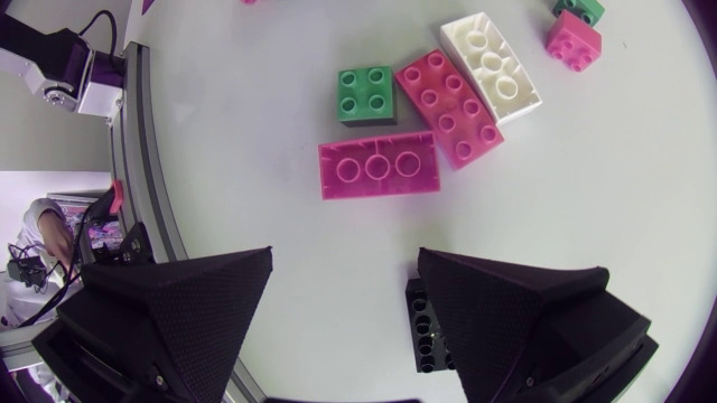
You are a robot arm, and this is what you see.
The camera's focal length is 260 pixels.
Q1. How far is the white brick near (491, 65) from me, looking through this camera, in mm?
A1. It's roughly 111 millimeters from the lens.

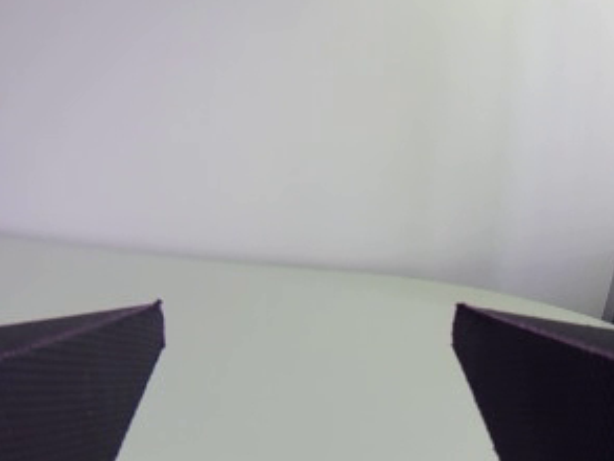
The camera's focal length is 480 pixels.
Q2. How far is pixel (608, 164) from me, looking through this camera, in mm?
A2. It's roughly 809 millimeters from the lens.

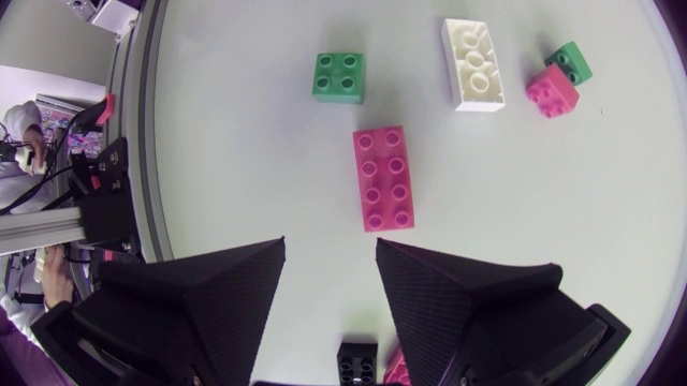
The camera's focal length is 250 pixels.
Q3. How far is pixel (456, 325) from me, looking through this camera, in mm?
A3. It's roughly 54 millimeters from the lens.

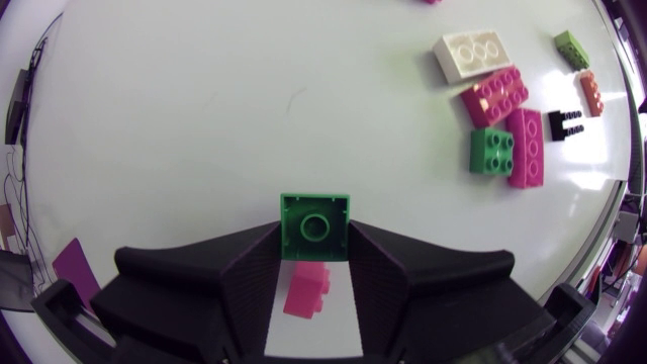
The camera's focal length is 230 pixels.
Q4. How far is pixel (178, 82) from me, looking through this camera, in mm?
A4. It's roughly 156 millimeters from the lens.

